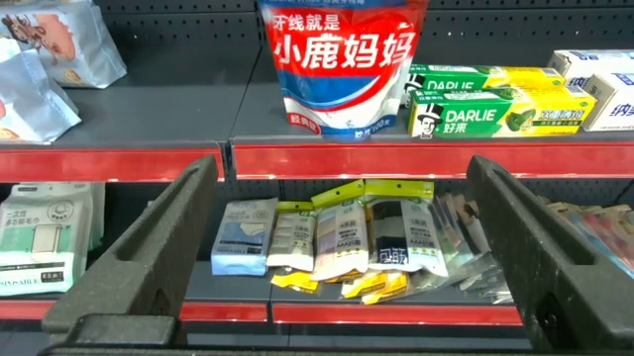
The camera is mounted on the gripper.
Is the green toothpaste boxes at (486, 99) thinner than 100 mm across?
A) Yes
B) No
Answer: A)
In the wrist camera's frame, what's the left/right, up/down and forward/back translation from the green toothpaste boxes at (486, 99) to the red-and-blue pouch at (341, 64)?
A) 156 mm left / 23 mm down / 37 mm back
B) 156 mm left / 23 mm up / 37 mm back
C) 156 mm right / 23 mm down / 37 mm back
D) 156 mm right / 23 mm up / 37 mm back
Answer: B)
